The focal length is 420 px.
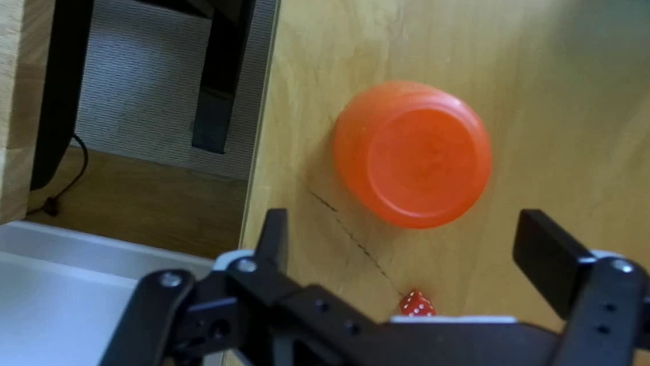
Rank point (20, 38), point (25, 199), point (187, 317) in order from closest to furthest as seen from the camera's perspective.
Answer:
point (187, 317) < point (20, 38) < point (25, 199)

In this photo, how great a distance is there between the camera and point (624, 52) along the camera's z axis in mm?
238

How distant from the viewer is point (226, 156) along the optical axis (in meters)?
1.04

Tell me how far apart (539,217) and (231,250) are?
1.02 metres

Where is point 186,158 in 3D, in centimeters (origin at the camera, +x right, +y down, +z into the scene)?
(-34.5, -6.0, 104.9)

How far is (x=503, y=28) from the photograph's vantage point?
23.9cm

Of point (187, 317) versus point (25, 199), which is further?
point (25, 199)

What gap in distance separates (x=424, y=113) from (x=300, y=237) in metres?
0.13

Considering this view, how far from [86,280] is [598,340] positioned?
1010 millimetres

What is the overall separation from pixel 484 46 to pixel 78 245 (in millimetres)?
1085

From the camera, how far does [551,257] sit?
0.14 m

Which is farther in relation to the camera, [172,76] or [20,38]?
[172,76]

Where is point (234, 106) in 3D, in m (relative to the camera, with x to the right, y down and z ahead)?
(-0.216, -0.183, 1.011)

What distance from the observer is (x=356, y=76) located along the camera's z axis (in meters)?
0.25

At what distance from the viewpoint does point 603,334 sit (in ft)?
0.28

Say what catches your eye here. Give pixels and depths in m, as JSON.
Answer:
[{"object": "cup", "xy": [426, 160], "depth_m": 0.167}, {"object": "small red die", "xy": [416, 304], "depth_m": 0.262}]

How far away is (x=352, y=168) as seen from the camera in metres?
0.18

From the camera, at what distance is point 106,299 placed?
85.2 cm
